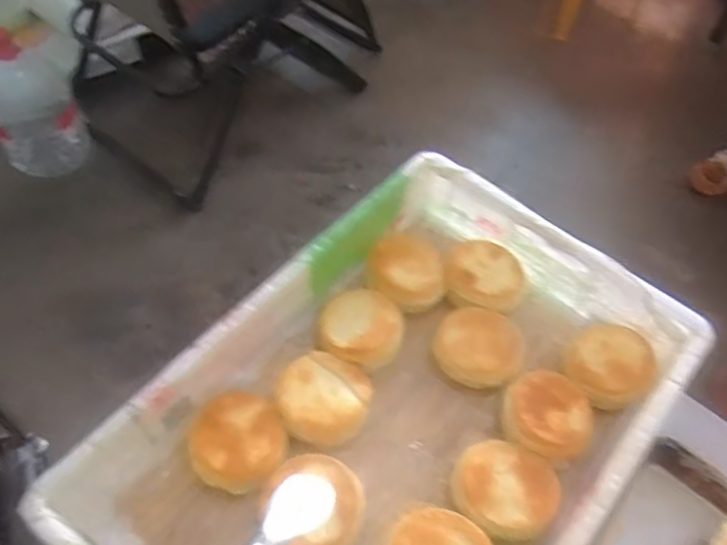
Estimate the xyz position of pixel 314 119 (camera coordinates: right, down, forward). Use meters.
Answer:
(-0.145, -0.461, 2.013)

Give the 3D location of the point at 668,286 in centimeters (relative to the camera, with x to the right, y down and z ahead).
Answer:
(84.6, 3.9, 179.1)

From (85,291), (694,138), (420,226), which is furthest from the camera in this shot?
(694,138)

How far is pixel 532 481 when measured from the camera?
0.68 metres

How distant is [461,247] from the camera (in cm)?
84.0

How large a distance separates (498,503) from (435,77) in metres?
1.92

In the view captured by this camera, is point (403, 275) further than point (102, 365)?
No

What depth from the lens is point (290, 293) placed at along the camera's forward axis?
0.74 metres

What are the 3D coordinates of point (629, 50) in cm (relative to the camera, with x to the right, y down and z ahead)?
(108.6, -90.6, 264.2)

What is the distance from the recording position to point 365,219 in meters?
0.79

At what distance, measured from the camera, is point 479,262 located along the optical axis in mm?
826

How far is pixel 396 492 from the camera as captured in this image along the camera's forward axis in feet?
2.33

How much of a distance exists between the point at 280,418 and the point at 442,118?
65.72 inches

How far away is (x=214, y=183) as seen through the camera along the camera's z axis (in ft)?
6.14

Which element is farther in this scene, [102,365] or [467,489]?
[102,365]

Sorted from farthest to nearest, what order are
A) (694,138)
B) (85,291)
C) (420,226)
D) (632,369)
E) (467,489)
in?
(694,138)
(85,291)
(420,226)
(632,369)
(467,489)

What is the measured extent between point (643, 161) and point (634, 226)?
35.7cm

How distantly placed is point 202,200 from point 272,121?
0.30 m

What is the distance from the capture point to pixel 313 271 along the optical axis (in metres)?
0.76

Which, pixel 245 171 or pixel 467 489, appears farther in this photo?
pixel 245 171

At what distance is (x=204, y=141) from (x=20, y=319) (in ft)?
2.15

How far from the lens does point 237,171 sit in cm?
189.1

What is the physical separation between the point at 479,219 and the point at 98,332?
1.33m
